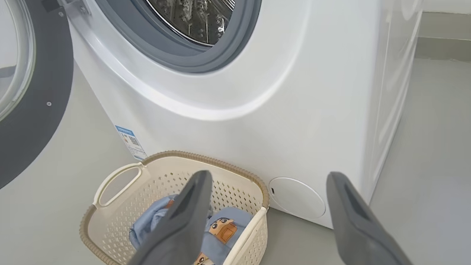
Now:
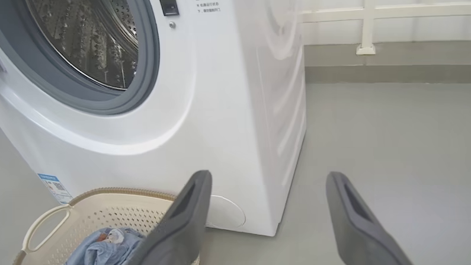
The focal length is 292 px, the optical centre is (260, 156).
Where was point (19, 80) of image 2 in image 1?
[103, 25]
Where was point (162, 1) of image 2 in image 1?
out of view
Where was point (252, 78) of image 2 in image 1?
[381, 40]
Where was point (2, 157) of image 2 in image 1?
[85, 104]
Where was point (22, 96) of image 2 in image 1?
[105, 44]
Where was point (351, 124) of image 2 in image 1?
[459, 113]
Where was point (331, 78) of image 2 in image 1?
[437, 54]
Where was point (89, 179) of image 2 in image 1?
[163, 140]
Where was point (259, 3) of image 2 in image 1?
out of view
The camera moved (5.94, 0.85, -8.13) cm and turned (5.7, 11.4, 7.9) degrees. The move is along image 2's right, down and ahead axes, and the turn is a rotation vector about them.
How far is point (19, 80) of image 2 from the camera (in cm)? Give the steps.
In image 1: (103, 25)
Lens distortion: too large to triangulate
Depth ~ 54.8 cm
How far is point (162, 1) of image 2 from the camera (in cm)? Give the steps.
In image 1: out of view, so can't triangulate
Depth ~ 38.0 cm
